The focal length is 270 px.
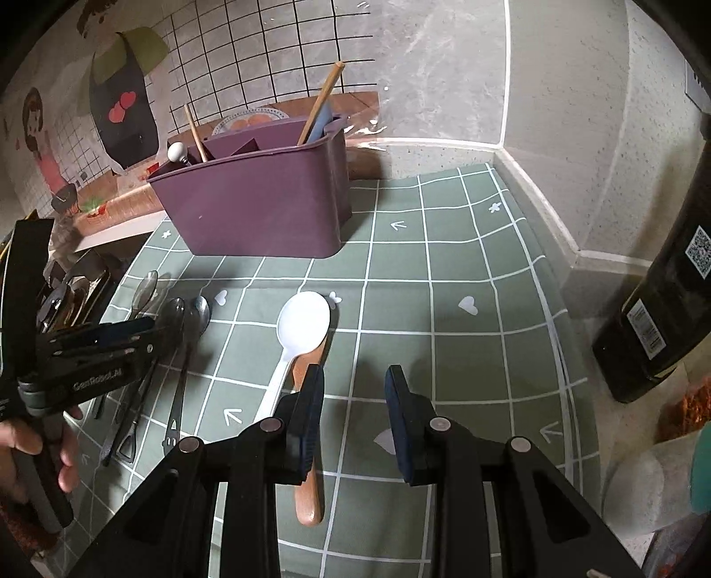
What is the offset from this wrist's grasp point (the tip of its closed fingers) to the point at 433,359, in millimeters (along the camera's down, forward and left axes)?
(0, 36, -49)

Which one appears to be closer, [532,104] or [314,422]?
[314,422]

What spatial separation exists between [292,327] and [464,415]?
0.121 m

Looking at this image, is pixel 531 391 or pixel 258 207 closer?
pixel 531 391

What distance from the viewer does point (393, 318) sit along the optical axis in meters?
0.188

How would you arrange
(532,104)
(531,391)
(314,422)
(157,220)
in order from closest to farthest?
(314,422) < (531,391) < (532,104) < (157,220)

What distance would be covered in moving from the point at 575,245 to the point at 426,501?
0.187m

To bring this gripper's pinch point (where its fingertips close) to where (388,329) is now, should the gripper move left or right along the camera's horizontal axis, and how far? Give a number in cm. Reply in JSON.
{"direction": "right", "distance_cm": 2.2}

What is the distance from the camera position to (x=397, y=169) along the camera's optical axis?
0.979ft

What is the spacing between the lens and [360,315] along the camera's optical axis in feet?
0.633

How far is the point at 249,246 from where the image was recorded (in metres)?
0.238

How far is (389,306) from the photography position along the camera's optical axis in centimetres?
19.5

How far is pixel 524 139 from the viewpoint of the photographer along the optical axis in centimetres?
19.7

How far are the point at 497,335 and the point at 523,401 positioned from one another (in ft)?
0.160

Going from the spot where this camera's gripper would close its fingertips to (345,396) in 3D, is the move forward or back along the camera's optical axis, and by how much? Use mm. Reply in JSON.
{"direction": "forward", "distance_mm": 28}

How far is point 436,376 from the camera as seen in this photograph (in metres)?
0.158

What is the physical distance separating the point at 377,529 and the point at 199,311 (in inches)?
8.22

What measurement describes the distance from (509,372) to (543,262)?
0.087 meters

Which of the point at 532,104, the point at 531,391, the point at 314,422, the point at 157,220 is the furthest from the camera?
the point at 157,220

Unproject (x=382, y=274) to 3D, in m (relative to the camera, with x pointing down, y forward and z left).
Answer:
(-0.022, 0.216, -0.023)

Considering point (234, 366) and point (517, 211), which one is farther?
point (517, 211)

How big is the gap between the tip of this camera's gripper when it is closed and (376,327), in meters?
0.061

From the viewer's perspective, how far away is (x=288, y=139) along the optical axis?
217mm

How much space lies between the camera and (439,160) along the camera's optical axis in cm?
28.0

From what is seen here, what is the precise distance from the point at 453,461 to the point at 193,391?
0.179m

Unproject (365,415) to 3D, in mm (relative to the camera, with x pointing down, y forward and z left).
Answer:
(66, 148, -7)

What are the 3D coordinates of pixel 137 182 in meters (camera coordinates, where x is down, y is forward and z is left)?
(-0.214, 0.341, 0.387)
